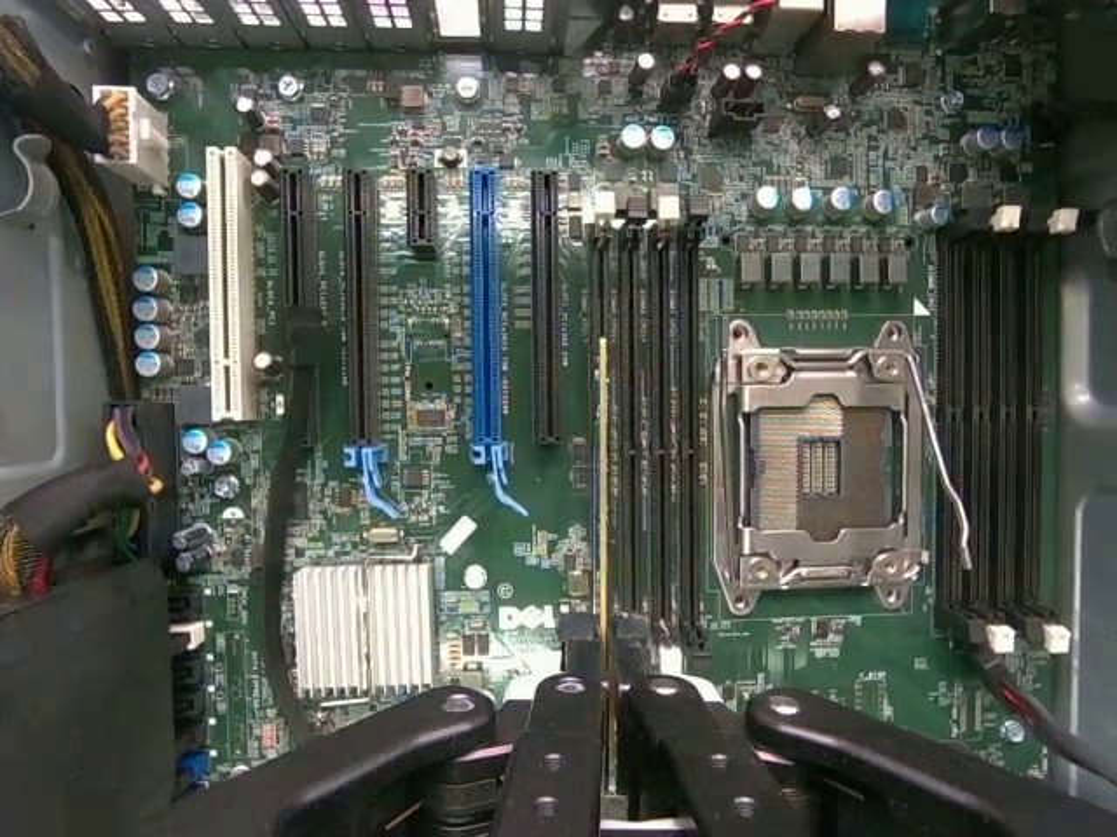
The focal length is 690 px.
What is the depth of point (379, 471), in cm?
22.9
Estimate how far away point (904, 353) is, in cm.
23.8
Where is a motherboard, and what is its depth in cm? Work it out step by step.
Position in the image: (657, 313)
Opposite edges: (178, 408), (1050, 400)
Size in pixels = √((1050 − 178)² + (408 − 400)²) = 872 px
True size ≈ 30.3 cm
Depth = focal length × true size / size in pixels = 690 × 30.3 / 872 = 24.0 cm
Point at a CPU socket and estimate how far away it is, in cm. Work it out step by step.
Position in the image: (815, 428)
Opposite edges: (816, 350), (819, 587)
Size in pixels = √((819 − 816)² + (587 − 350)²) = 237 px
True size ≈ 8.2 cm
Depth = focal length × true size / size in pixels = 690 × 8.2 / 237 = 23.9 cm
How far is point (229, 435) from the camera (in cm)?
22.8
